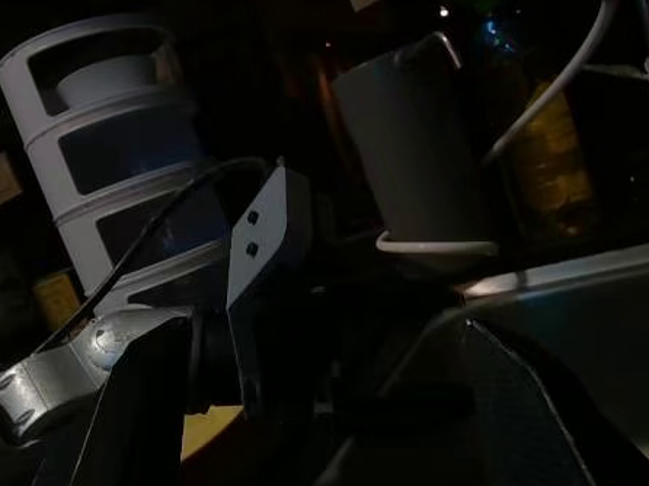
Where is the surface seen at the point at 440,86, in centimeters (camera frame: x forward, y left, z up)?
(62.0, -11.8, 16.1)

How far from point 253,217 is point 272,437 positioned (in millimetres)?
222

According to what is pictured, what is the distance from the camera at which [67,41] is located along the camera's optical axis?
68.4cm

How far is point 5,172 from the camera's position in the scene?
1062mm

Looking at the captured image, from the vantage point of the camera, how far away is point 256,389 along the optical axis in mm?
234

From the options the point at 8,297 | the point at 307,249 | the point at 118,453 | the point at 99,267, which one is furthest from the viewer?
the point at 8,297

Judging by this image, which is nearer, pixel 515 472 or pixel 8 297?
pixel 515 472

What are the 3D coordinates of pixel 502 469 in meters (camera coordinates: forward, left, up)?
(0.093, -0.027, -0.035)

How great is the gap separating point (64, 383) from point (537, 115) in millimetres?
526

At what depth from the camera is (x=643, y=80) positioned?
62.1cm

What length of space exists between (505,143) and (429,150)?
0.08m

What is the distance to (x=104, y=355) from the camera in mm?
282

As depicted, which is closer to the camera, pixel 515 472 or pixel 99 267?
pixel 515 472

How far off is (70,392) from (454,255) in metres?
0.43

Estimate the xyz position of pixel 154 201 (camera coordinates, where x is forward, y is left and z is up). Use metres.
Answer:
(0.705, 0.206, 0.051)

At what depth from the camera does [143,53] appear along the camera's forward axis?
755 mm

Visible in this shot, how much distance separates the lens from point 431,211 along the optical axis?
63.5cm

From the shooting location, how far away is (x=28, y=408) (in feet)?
0.85

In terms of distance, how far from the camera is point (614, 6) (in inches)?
18.19

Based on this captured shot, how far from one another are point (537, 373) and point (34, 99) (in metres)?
0.73

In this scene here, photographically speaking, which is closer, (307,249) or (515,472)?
(515,472)

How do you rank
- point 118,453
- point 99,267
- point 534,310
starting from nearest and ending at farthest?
1. point 118,453
2. point 534,310
3. point 99,267

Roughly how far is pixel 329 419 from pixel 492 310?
39.2cm
